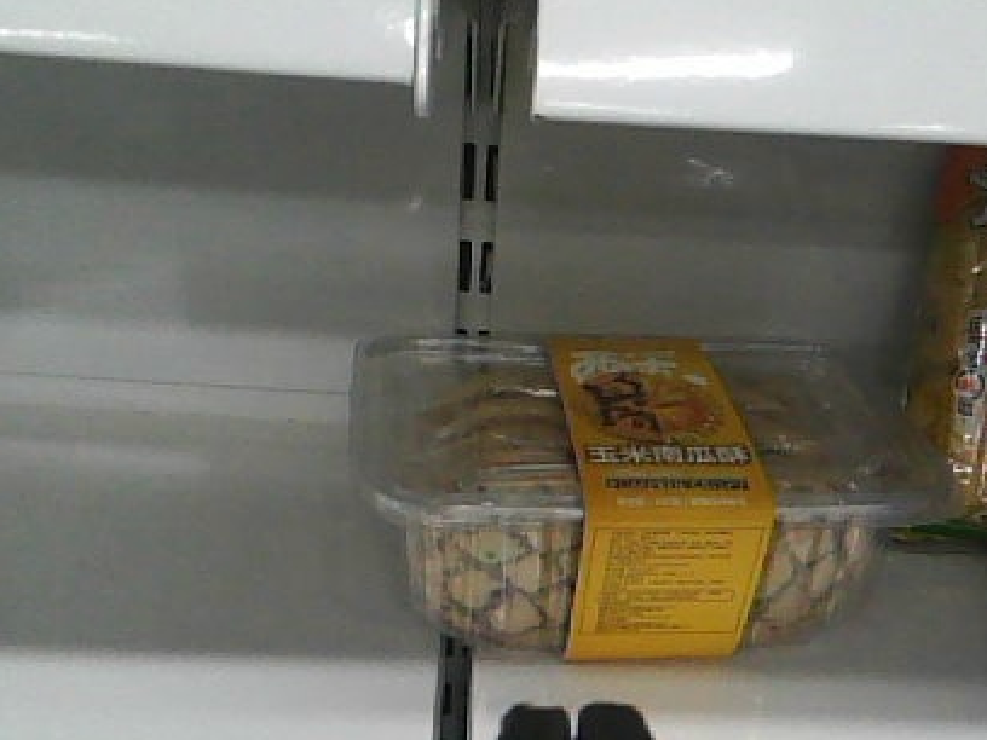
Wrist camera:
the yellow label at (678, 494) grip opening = 73 millimeters.
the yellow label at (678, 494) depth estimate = 447 millimeters.
